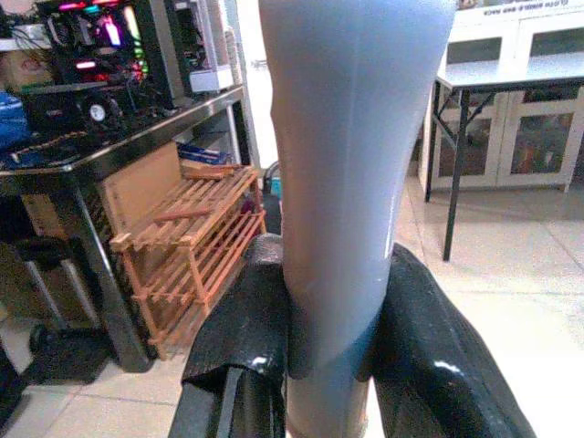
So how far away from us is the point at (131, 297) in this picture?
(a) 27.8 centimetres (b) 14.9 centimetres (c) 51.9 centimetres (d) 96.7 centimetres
(d) 96.7 centimetres

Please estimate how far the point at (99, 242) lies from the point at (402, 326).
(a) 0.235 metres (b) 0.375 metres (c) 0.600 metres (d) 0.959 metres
(d) 0.959 metres

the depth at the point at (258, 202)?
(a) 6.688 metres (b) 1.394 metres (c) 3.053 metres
(b) 1.394 metres

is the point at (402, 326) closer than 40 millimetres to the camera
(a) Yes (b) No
(b) No

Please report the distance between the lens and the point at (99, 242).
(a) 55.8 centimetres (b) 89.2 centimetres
(b) 89.2 centimetres

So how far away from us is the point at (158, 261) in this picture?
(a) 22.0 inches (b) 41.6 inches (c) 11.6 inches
(b) 41.6 inches

